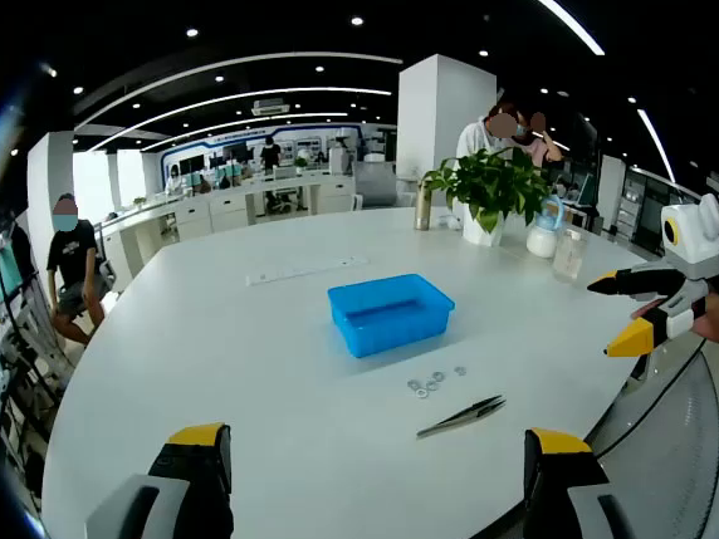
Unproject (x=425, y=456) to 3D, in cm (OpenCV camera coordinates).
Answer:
(6.4, 18.7, 21.3)

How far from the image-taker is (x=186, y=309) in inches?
18.83

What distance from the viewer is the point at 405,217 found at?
3.525 ft

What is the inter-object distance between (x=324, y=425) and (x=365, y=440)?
0.049m

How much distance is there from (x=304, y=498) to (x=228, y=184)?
5.162 metres

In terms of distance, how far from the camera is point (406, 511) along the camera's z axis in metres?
0.159

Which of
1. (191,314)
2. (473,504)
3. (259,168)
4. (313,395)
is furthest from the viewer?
(259,168)

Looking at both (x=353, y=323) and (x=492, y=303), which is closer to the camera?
(x=353, y=323)

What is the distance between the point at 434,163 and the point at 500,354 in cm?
287.7

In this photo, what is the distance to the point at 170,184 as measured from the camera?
369.7 centimetres

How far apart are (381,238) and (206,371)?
0.639 meters

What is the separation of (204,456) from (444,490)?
8.83 inches

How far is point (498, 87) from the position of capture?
9.047 feet

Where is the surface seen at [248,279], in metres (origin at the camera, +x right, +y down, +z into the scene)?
(-0.265, 0.019, 0.594)

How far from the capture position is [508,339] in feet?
1.219

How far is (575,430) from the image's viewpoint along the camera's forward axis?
19.9cm

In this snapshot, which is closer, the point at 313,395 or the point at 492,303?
the point at 313,395

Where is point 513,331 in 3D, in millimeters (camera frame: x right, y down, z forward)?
(264, 101, 392)

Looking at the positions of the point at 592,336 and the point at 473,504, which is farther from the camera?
the point at 592,336

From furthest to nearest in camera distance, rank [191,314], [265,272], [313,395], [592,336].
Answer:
[265,272]
[191,314]
[592,336]
[313,395]

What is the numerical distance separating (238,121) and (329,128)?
1.903 metres

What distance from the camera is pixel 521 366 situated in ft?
1.034

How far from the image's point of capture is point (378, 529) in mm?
145
